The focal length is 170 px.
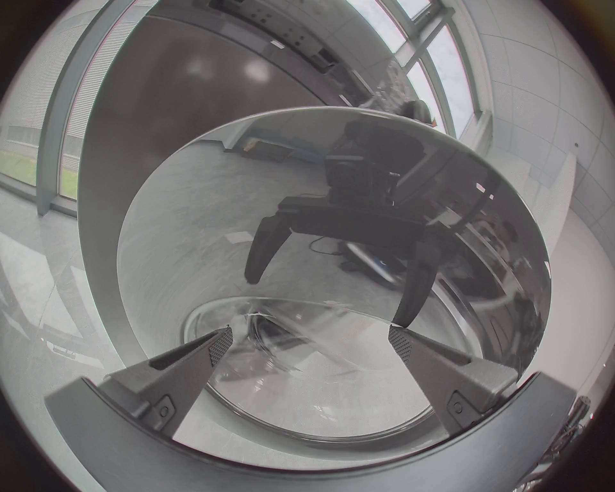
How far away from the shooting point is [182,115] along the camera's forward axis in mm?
87

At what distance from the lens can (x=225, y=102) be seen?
95 mm

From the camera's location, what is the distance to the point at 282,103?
111mm

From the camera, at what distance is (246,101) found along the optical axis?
101mm

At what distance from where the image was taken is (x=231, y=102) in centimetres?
9.7

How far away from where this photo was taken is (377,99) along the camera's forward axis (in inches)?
5.11

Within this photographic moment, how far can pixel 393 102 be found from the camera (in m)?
0.139

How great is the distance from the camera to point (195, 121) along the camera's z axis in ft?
0.310
